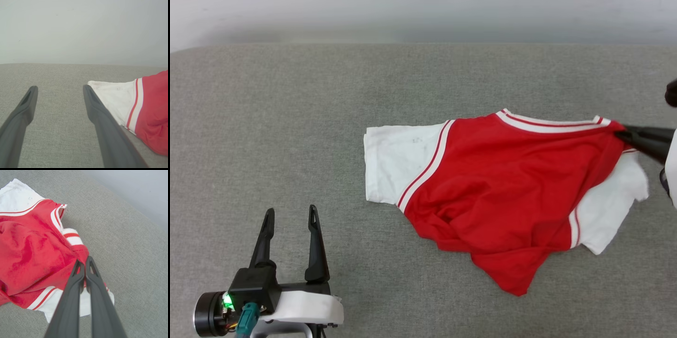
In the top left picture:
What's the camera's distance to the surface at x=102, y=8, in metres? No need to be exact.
0.50 metres
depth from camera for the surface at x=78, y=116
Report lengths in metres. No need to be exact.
0.23 metres
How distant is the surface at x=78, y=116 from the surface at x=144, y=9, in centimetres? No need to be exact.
55 centimetres
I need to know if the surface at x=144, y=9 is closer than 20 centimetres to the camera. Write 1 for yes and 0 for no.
0
